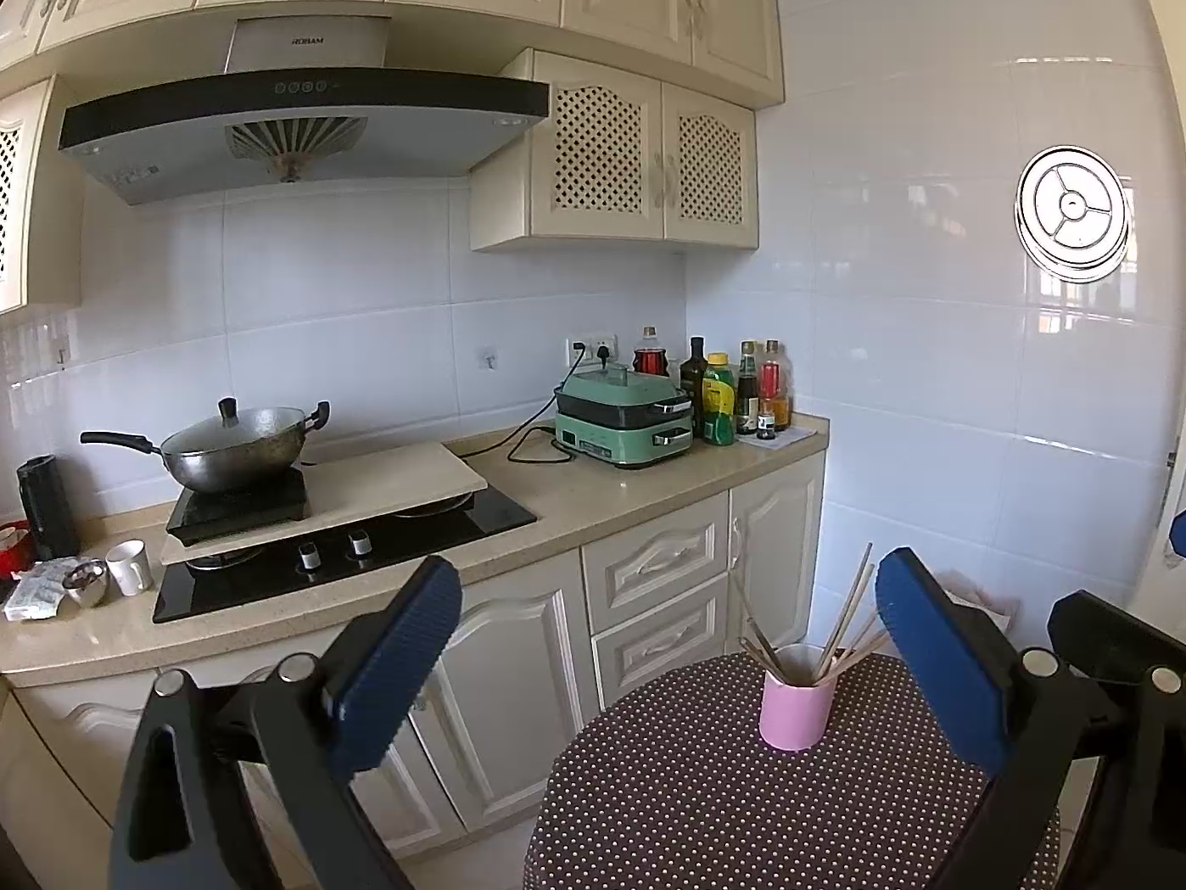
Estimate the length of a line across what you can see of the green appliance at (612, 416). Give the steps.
Real span ~ 34.0 cm
Opposite edges: (556, 416), (691, 416)
Span in pixels = 691 - 556 = 135 px
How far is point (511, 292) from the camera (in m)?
1.346
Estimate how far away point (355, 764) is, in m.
0.063
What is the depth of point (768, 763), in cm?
48.0
